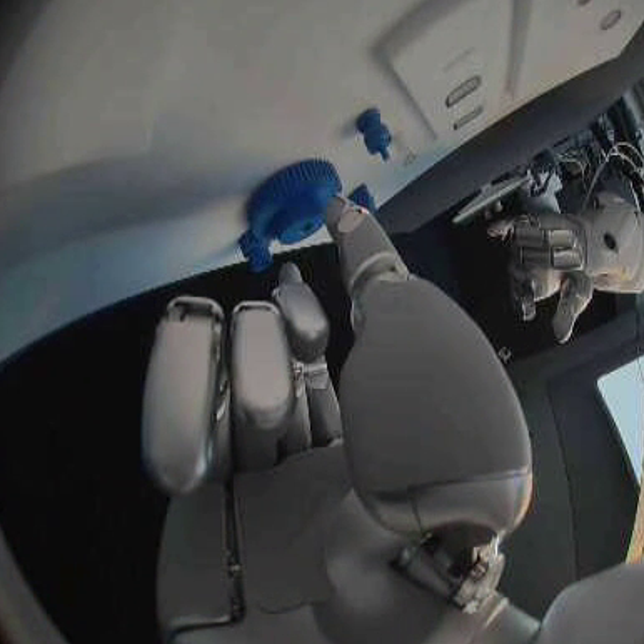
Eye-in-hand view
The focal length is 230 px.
Operator: Nearer to camera: the point at 513,187, or the point at 147,279?
Robot: The point at 147,279.
Operator: Please tell me the depth of the point at 247,184 as seen from the camera. Don't use digits.
Robot: One hundred two millimetres.
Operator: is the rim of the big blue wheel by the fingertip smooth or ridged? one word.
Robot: ridged
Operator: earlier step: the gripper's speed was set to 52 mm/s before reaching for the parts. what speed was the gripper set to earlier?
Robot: it was set to 52 mm/s.
Operator: Does the blue gear seen at 292,199 or the point at 257,117 sit farther from the camera?
Robot: The blue gear seen at 292,199.
Operator: Checking: how far is the point at 488,122 from my camera right now? Don't use digits.
Robot: One hundred thirty millimetres.
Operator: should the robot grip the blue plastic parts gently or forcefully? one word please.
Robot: gently
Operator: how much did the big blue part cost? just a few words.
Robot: can't tell from the photo
